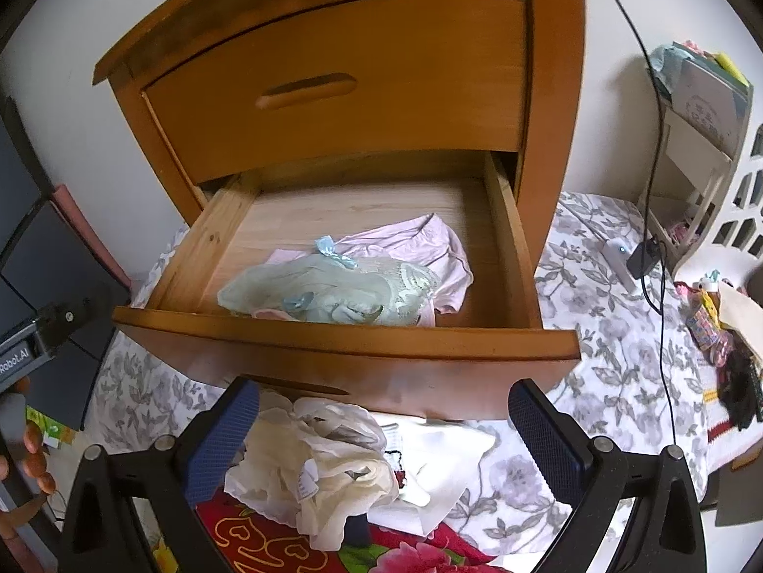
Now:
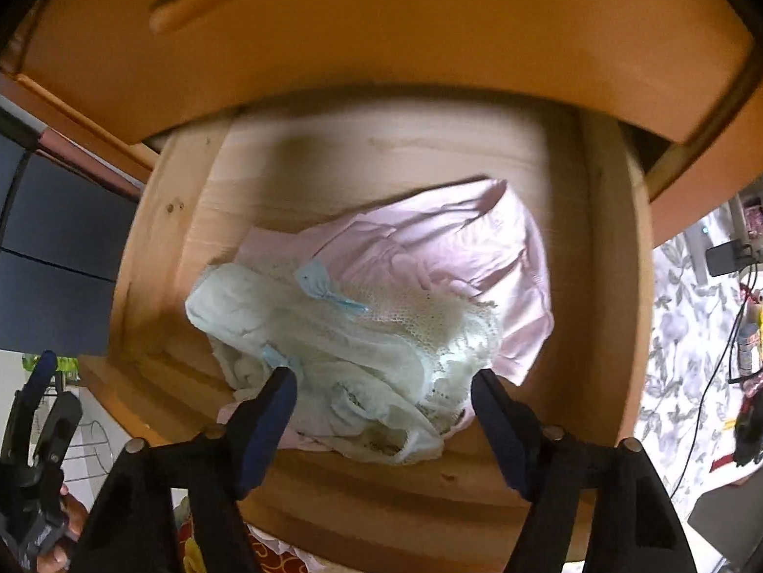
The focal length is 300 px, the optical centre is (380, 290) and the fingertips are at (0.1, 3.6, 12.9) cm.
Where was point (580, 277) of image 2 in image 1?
[490, 257]
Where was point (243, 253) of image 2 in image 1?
[270, 262]
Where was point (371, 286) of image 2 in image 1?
[358, 257]
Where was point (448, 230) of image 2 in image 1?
[401, 242]
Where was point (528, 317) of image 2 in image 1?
[455, 275]
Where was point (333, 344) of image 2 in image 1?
[336, 280]
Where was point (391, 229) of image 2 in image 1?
[366, 243]
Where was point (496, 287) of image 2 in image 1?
[433, 264]
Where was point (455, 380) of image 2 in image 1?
[411, 304]
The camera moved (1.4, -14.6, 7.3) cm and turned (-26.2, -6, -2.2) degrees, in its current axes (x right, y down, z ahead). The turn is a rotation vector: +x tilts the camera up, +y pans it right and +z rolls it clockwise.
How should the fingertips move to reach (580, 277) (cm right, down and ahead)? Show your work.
Match in image 1: (490, 257)
Lens distortion: large, but it has little effect on this depth
With the camera's turn undone = (490, 257) rotated by (26.2, 6, 2.2) degrees = (556, 99)
Disparity in y = 99 - 277 = -178 px
Pixels from centre = 99 - 290 = -191 px
Depth = (focal length * move down - pixels from centre * move ahead) / disparity = (300 * (-14.6) - (-191) * 7.3) / (-178) = (-4380 - (-1394.3)) / (-178) = -2985.7 / (-178) = 16.8 cm
Right of the camera ≈ 13.3 cm
Down from the camera ≈ -0.8 cm
From the fingertips = (right, down, depth) - fingertips = (13.3, -0.8, 16.8) - (0.1, 3.6, 12.9) = (13.2, -4.4, 3.9) cm
Between the fingers? no
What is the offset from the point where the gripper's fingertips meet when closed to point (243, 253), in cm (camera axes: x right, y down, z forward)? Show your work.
Match in image 1: (270, 262)
Lens distortion: small
With the camera's turn undone = (270, 262) rotated by (26.2, 6, 2.2) degrees = (294, 105)
Disparity in y = 105 - 253 = -148 px
Pixels from centre = 105 - 290 = -185 px
Depth = (focal length * move down - pixels from centre * move ahead) / disparity = (300 * (-14.6) - (-185) * 7.3) / (-148) = (-4380 - (-1350.5)) / (-148) = -3029.5 / (-148) = 20.5 cm
Right of the camera ≈ -10.1 cm
Down from the camera ≈ -2.7 cm
From the fingertips = (right, down, depth) - fingertips = (-10.1, -2.7, 20.5) - (0.1, 3.6, 12.9) = (-10.2, -6.3, 7.6) cm
Between the fingers? no
